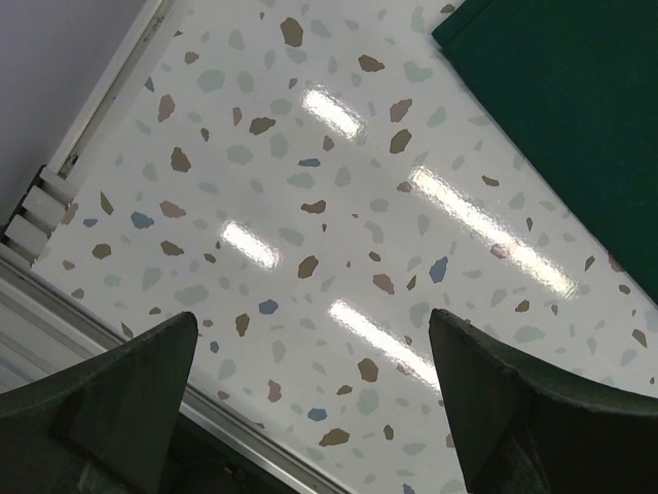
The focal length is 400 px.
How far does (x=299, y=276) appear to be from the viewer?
0.318 metres

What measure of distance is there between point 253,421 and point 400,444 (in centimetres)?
12.5

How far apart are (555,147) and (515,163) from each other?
3.1cm

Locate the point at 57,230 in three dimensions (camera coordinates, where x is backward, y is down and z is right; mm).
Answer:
(-318, -16, -223)

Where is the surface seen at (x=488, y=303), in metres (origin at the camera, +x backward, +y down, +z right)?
(-0.316, 0.042, 0.121)

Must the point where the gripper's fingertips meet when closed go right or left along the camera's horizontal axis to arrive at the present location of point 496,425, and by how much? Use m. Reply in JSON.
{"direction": "right", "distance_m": 0.045}

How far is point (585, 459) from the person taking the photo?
6.0cm

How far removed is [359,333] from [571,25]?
0.907ft

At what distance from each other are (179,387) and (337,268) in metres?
0.196

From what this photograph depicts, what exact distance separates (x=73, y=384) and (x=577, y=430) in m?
0.095

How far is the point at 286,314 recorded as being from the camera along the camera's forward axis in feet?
1.057

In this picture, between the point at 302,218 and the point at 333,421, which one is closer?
the point at 302,218

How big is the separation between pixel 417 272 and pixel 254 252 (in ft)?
0.424

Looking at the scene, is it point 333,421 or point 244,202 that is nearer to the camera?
point 244,202

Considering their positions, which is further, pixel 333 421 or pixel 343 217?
pixel 333 421

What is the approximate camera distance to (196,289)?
0.322 metres

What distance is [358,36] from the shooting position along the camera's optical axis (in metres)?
0.292

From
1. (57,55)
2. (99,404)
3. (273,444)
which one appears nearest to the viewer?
(99,404)

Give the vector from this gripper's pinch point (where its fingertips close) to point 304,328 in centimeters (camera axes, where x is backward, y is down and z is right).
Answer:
(-17.5, 3.9, -1.7)

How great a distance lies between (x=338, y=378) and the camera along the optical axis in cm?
32.8

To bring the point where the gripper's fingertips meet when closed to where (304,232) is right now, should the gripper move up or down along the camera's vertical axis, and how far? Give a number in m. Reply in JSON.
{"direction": "up", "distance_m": 0.039}

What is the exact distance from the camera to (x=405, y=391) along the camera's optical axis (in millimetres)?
328

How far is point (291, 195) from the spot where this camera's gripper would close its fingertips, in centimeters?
17.6

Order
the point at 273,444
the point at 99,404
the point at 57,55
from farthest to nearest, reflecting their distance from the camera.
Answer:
the point at 273,444
the point at 57,55
the point at 99,404

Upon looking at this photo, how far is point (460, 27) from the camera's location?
28.8 centimetres

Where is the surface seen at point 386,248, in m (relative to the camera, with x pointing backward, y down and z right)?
(-0.312, -0.001, 0.039)

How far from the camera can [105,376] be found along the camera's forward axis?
88 millimetres
